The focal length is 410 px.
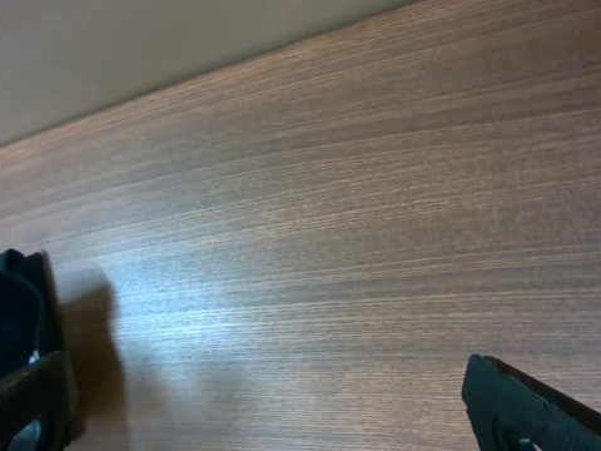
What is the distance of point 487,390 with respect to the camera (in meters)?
0.089

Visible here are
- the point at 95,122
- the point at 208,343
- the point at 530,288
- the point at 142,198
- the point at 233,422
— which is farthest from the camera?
the point at 95,122

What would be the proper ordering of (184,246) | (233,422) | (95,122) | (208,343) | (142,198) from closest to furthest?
(233,422)
(208,343)
(184,246)
(142,198)
(95,122)

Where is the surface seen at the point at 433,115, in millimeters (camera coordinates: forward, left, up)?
(321, -103, 85)

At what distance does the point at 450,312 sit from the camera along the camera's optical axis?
0.946 feet

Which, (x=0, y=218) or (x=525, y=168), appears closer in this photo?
(x=525, y=168)

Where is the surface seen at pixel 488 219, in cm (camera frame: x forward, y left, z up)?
(29.3, -13.2, 0.4)

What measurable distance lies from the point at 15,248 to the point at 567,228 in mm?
527

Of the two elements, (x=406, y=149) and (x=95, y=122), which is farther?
(x=95, y=122)

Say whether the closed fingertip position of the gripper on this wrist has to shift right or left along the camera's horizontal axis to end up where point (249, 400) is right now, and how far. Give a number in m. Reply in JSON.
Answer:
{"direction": "left", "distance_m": 0.035}

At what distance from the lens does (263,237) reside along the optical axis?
345 mm

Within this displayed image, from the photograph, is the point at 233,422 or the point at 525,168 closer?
the point at 525,168

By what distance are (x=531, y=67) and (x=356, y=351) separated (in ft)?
0.806

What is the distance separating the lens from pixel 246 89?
383 millimetres

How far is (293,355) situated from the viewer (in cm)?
31.7

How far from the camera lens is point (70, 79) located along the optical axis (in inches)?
15.26

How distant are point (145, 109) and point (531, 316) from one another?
0.392 metres

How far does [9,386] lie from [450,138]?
0.310 meters

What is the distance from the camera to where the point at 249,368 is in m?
0.325

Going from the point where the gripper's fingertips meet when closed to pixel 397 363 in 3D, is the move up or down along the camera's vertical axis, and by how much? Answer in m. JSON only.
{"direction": "down", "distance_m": 0.064}

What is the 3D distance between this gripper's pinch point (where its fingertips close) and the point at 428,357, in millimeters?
221

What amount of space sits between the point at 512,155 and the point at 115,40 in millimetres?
338

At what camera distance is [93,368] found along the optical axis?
37.4 cm

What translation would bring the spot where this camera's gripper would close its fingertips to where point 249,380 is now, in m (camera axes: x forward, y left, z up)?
(0.229, 0.035, -0.089)

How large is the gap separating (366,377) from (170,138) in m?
0.285

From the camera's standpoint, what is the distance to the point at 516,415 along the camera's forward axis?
0.079 m

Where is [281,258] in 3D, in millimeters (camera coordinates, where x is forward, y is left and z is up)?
(336, 17, -27)
